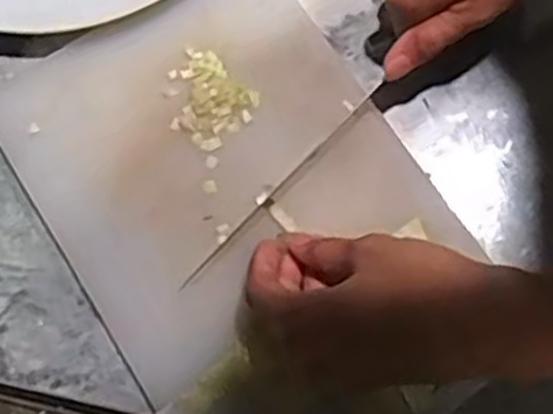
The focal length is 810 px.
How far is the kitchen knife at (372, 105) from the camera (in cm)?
46.4
